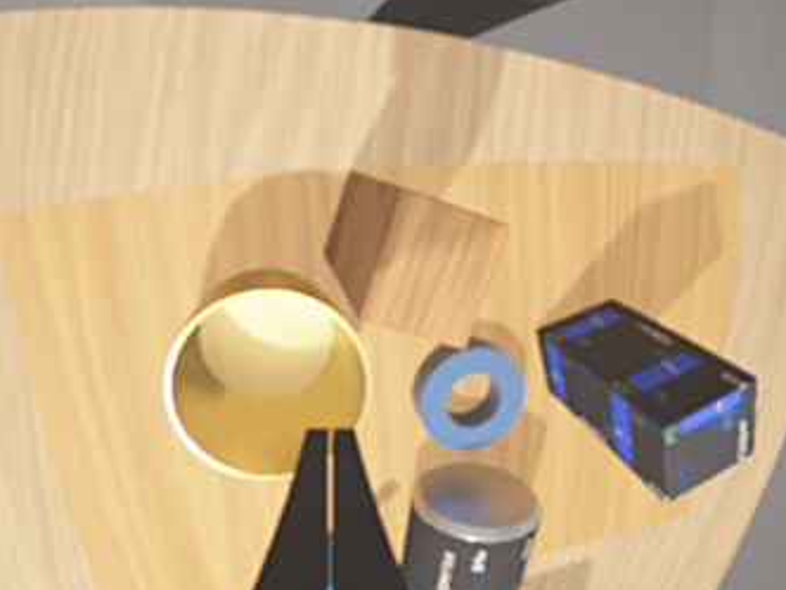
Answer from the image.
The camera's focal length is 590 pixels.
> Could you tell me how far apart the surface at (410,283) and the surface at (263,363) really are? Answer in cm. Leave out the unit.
13.9
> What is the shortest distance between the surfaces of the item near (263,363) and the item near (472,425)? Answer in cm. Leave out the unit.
4.5
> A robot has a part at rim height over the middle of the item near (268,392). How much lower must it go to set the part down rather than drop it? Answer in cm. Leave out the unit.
6.8
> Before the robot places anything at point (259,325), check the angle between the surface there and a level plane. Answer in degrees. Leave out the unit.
0
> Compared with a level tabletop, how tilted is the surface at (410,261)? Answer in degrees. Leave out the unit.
0
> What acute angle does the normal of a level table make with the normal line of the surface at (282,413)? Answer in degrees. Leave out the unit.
81
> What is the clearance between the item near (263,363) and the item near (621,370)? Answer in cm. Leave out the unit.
10.8
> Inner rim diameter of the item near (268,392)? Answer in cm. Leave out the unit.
8.1
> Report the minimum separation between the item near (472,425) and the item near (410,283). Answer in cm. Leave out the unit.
4.9
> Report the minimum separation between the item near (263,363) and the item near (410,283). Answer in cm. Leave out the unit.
1.0
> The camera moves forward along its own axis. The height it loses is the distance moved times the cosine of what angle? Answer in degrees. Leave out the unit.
20
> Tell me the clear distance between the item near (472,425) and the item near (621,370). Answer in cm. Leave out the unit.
1.9
